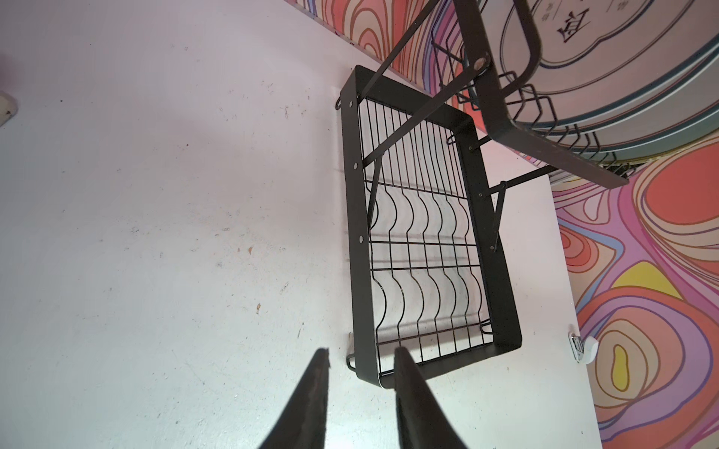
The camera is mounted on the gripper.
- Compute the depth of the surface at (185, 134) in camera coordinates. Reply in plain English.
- Roughly 11.7 in from the viewpoint.
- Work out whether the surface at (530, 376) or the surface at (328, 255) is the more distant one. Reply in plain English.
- That's the surface at (530, 376).
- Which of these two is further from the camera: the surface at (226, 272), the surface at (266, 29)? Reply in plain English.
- The surface at (266, 29) is the more distant one.
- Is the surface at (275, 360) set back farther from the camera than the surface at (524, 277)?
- No.
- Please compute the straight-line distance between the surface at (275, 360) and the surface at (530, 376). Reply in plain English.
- 19.7 in or so.
